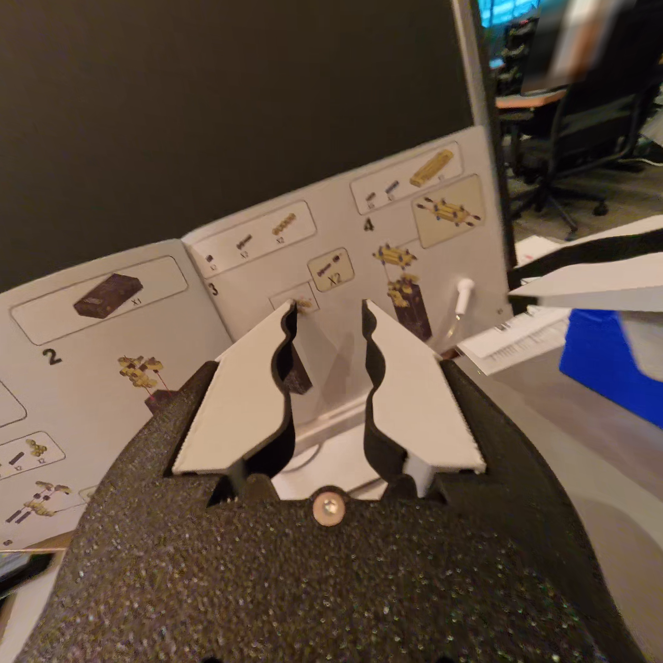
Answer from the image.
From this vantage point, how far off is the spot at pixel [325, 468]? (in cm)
About 29.5 centimeters from the camera.
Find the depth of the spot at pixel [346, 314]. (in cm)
I'd say 16.6 centimeters.
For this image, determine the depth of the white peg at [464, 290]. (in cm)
Estimated at 18.2 centimeters.
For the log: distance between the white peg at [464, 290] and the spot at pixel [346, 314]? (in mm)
Just about 81 millimeters.
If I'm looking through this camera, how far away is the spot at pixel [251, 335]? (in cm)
Looks like 10.6 centimeters.
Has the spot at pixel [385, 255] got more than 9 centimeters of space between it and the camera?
Yes
